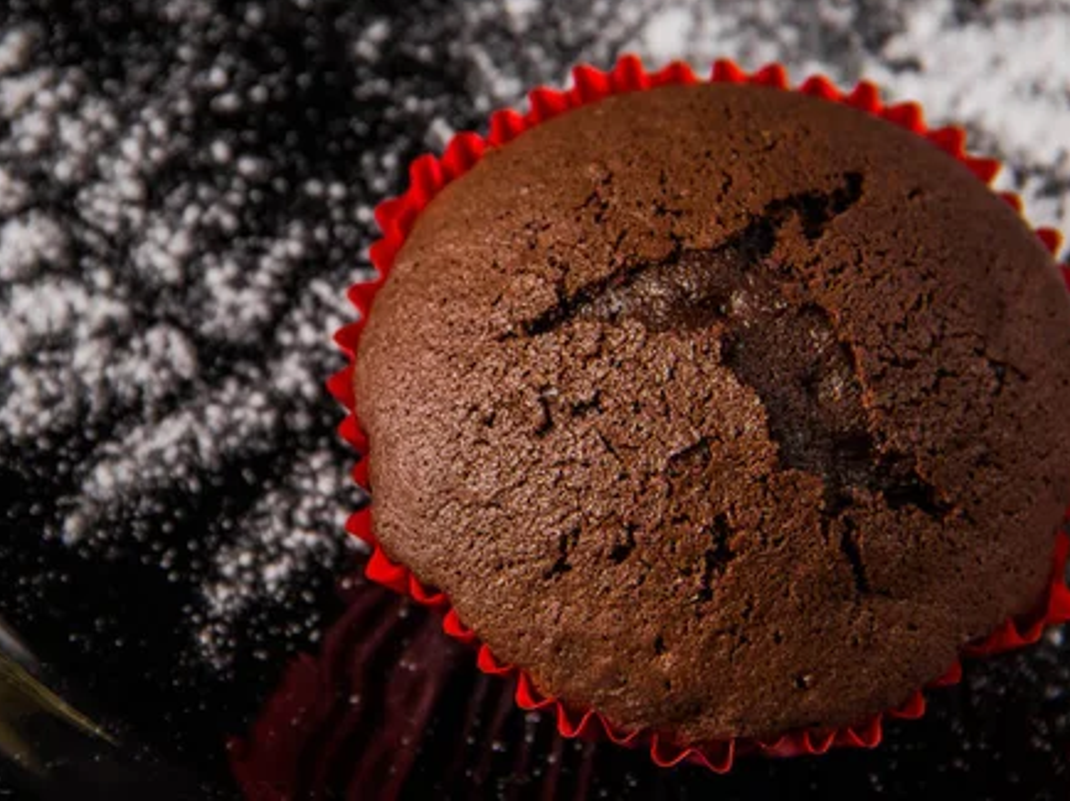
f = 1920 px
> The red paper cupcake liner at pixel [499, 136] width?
I'd estimate 2.8 inches.
